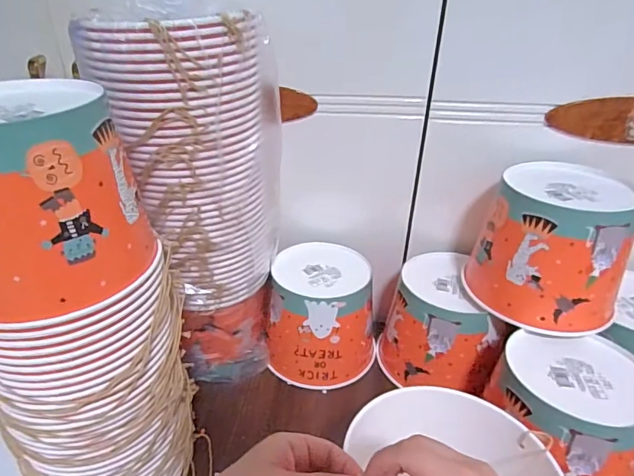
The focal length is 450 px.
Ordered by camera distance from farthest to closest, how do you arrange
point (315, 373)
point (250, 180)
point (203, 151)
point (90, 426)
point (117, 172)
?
point (315, 373) > point (250, 180) > point (203, 151) > point (90, 426) > point (117, 172)

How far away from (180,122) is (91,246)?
0.150 m

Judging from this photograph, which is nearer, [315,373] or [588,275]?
[588,275]

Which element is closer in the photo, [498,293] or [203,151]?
[203,151]

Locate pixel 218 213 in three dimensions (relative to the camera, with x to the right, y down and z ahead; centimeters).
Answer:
(-10.3, -2.5, 45.6)

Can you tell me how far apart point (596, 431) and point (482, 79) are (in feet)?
2.144

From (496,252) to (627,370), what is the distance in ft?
0.536

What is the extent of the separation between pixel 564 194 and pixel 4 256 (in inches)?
20.30

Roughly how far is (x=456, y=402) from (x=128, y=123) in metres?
0.387

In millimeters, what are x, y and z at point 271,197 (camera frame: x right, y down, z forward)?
(-54, -46, 520)

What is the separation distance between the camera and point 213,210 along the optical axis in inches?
17.73

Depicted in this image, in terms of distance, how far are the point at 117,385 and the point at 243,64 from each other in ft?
0.984

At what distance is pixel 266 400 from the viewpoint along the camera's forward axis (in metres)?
0.570

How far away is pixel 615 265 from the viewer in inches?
18.46

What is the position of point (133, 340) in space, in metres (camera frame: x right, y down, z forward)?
(-0.150, 0.083, 0.351)

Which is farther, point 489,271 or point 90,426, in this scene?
point 489,271

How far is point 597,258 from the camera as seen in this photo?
458 millimetres

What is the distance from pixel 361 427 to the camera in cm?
38.1

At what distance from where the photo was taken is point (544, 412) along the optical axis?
419 mm

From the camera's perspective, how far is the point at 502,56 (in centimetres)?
84.4

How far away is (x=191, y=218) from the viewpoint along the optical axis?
0.448 meters

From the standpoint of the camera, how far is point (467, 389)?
554 mm

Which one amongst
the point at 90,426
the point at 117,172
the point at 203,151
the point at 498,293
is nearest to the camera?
the point at 117,172
